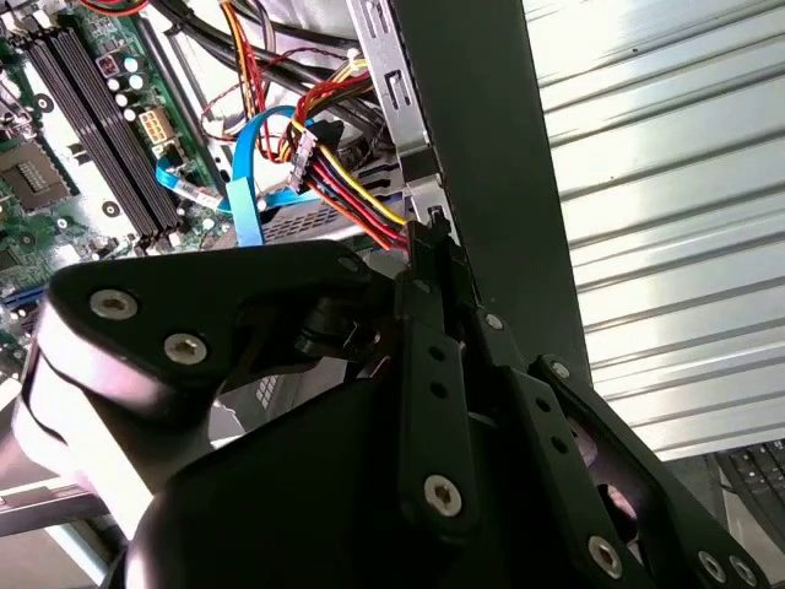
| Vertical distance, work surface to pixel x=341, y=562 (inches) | 12 |
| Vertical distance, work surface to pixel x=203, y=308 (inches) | 10 |
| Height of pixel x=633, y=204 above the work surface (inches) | 0 |
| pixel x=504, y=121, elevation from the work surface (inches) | 7 |
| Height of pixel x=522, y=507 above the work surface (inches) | 11 |
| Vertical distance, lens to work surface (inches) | 13 |
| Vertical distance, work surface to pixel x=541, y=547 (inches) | 11 |
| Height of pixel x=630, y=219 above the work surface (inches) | 0 |
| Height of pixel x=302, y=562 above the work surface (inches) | 12 |
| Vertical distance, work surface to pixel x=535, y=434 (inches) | 11 |
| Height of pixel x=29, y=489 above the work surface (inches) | 6 |
